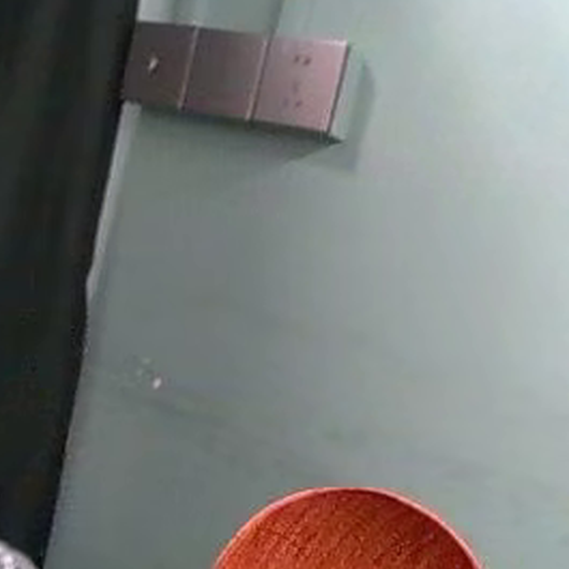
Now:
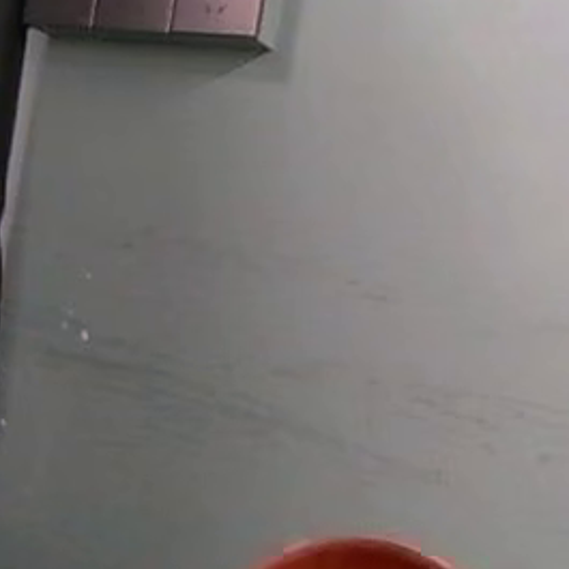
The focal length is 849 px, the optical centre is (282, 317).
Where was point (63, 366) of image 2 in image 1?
[136, 408]
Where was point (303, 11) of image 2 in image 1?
[373, 108]
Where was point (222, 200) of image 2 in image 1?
[288, 274]
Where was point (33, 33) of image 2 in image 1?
[127, 105]
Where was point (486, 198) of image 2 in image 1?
[528, 297]
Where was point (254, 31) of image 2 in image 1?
[326, 126]
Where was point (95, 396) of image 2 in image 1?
[163, 438]
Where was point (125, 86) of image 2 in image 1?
[207, 161]
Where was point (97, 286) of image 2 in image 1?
[171, 340]
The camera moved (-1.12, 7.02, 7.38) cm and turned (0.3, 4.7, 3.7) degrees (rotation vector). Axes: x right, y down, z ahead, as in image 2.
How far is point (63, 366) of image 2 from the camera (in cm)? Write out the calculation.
In image 1: (136, 408)
Lens distortion: small
Without the rotation = (136, 408) rotated by (-0.3, -4.7, -3.7) degrees = (70, 426)
Parallax in y = 426 - 366 = 60 px
Pixels from centre = 426 - 317 = 109 px
Depth = (focal length · move down - pixels from centre · move ahead) / parallax = (849 · 7.02 - 109 · 7.38) / 60 = (5959.98 - 804.42) / 60 = 5155.56 / 60 = 85.9 cm
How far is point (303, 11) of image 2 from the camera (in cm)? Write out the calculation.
In image 1: (373, 108)
Lens distortion: small
Without the rotation = (373, 108) rotated by (-0.3, -4.7, -3.7) degrees = (290, 111)
Parallax in y = 111 - 11 = 100 px
Pixels from centre = 111 - 317 = -206 px
Depth = (focal length · move down - pixels from centre · move ahead) / parallax = (849 · 7.02 - (-206) · 7.38) / 100 = (5959.98 - (-1520.28)) / 100 = 7480.26 / 100 = 74.8 cm
